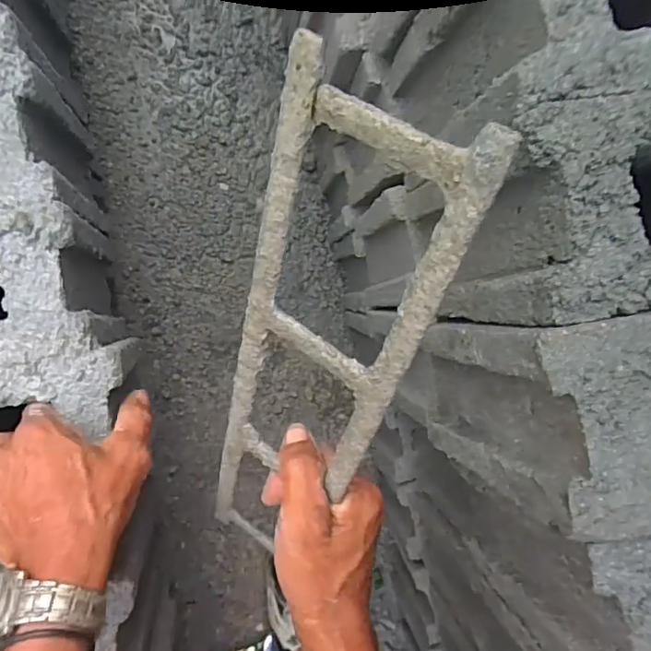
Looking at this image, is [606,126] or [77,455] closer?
[606,126]

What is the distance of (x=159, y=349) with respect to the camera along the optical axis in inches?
31.06

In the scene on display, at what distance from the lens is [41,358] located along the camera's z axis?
35.5 cm

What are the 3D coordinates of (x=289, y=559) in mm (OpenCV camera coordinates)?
(-21, 133, 317)

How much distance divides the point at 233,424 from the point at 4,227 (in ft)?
0.621

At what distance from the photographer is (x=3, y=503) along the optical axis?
0.314m

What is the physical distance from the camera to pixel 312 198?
0.817 metres

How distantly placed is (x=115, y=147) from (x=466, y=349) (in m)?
0.638

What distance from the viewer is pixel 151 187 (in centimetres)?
78.6

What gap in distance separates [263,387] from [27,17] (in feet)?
1.741

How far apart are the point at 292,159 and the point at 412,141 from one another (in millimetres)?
53

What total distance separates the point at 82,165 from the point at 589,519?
46.4 centimetres

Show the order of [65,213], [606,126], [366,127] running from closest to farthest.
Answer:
[366,127] < [606,126] < [65,213]

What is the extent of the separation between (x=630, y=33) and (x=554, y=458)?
0.639 ft

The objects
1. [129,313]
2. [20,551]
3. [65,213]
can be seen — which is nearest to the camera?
[20,551]

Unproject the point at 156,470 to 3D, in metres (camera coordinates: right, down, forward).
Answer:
(-0.241, 0.207, 0.796)

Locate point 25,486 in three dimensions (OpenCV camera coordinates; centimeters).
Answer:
(-16.9, 9.0, 31.3)

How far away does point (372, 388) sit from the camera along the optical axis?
0.263m

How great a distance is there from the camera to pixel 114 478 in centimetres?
32.7

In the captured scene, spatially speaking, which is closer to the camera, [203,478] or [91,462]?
[91,462]

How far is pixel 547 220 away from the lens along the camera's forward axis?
0.850ft

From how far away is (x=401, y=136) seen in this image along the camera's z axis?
0.625 ft
